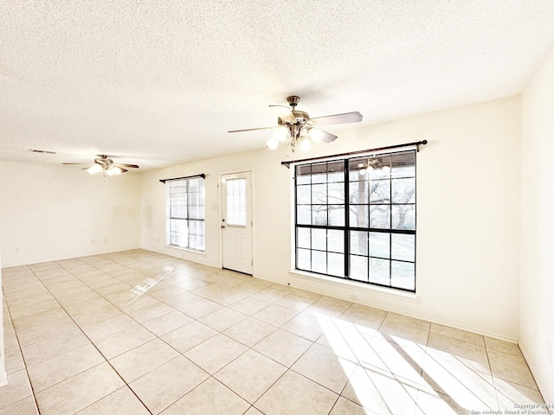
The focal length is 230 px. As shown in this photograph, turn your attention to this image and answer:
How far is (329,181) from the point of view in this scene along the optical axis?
367cm

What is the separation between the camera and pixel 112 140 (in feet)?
12.2

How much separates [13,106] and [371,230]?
431 centimetres

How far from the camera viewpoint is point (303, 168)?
13.0 feet

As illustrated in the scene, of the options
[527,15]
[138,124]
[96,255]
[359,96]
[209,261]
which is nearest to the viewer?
[527,15]

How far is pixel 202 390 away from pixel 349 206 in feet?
8.99

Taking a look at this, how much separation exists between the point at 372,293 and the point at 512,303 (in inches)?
53.5

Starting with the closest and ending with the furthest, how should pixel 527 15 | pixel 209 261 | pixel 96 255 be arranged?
pixel 527 15 → pixel 209 261 → pixel 96 255

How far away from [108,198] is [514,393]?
8.55 m

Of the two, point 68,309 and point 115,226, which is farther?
point 115,226

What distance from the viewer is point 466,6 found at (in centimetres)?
126

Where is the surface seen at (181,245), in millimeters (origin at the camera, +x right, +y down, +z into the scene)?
(-2648, 1042, 6480)

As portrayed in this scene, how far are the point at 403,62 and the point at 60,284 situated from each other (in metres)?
5.92

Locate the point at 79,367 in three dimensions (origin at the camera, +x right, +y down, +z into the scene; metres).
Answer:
(-1.74, 1.41, 2.06)

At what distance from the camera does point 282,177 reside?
13.3 feet

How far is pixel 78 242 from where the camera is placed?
6.27 m

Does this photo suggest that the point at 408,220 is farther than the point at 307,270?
No

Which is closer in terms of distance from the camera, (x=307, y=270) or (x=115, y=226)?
(x=307, y=270)

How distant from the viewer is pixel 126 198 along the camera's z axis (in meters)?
7.21

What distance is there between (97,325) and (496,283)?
14.6ft

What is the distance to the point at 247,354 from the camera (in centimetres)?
222

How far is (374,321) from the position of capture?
9.22ft

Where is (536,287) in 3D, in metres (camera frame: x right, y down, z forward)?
(2.10, 0.65, 1.90)
